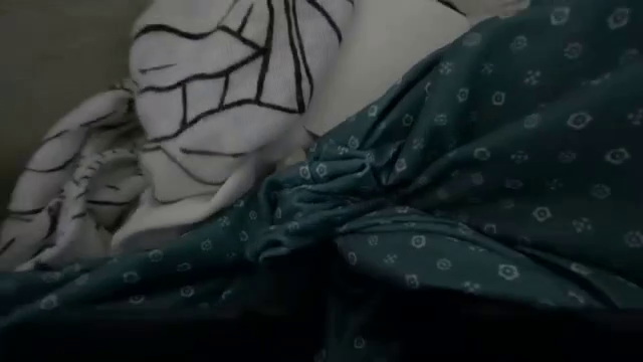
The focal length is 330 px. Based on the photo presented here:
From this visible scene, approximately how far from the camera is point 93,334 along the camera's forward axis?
0.119 feet

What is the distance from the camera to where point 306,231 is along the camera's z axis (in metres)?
0.09

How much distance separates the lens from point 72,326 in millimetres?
36

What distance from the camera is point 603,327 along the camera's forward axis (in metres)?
0.04

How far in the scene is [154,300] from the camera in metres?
0.10

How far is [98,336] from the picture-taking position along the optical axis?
0.119 ft
